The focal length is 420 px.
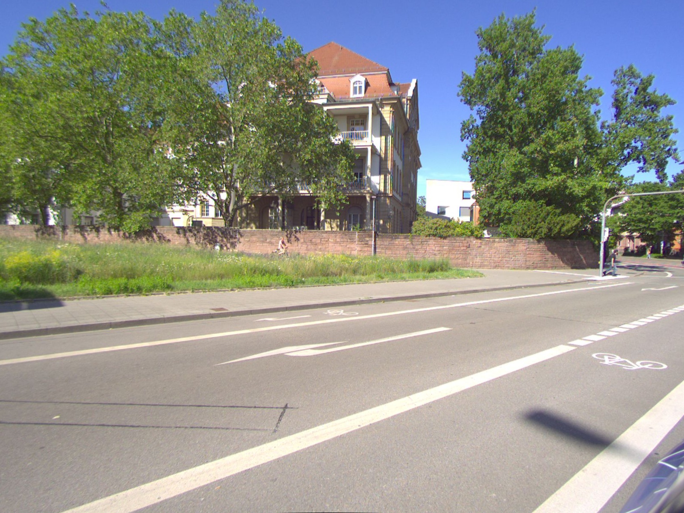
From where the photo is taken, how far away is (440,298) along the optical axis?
1367cm

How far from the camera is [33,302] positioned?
9219 millimetres

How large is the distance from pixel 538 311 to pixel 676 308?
14.4 feet

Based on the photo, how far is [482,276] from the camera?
21.2 metres

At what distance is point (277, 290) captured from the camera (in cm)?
1306

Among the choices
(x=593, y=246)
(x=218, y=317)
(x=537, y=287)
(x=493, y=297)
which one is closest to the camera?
(x=218, y=317)

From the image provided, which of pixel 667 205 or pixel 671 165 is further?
pixel 667 205

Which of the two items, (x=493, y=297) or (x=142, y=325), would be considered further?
(x=493, y=297)

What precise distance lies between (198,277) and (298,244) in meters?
17.2

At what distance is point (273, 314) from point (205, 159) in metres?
23.4

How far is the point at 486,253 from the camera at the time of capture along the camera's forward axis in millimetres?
30993

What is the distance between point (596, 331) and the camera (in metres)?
8.36

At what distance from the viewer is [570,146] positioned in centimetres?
3145

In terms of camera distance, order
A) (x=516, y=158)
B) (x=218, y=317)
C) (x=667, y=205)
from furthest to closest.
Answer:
(x=667, y=205) → (x=516, y=158) → (x=218, y=317)

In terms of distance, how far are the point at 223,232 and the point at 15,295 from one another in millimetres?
23310

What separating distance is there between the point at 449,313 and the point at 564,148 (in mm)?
26887

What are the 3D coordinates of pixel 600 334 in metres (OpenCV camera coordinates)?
(4.78, 1.39, 7.98)

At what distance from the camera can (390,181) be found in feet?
138

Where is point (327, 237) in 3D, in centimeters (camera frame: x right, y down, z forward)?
(-105, -128, 3046)

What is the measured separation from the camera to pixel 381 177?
42.2m

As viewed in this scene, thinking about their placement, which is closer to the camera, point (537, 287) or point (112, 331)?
point (112, 331)

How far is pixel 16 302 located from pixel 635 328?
13132 mm

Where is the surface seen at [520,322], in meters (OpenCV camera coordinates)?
(3.87, 1.37, 9.34)
